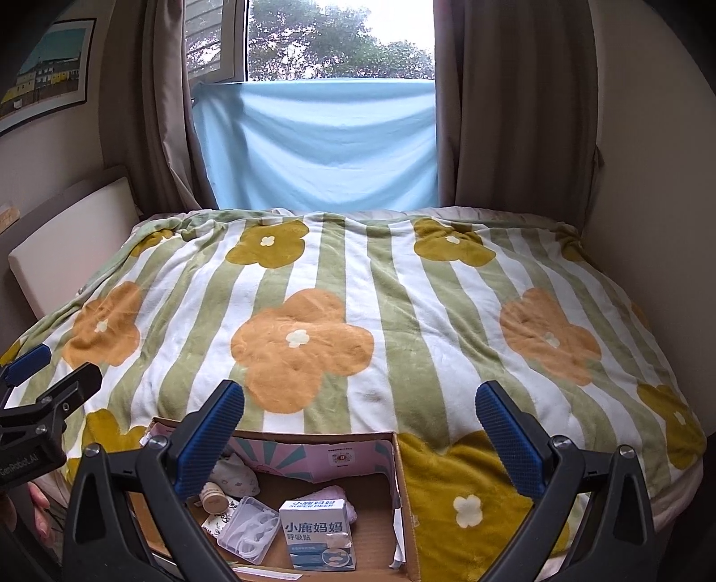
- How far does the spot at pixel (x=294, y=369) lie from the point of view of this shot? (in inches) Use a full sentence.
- The spot at pixel (x=294, y=369) sits 17.5in from the camera.
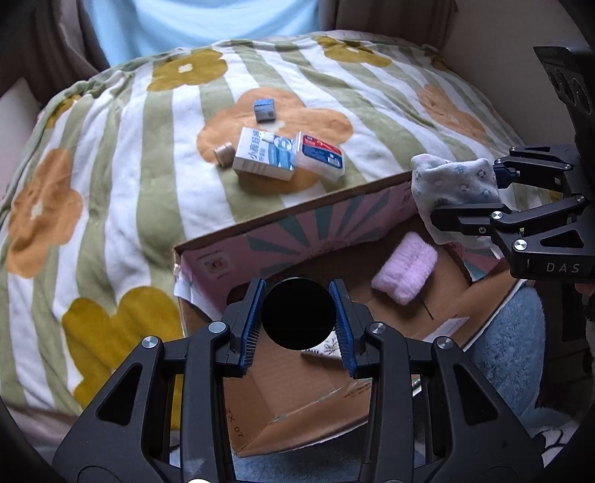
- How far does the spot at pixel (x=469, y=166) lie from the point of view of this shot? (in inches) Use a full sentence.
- The spot at pixel (x=469, y=166) sits 4.5in from the camera.
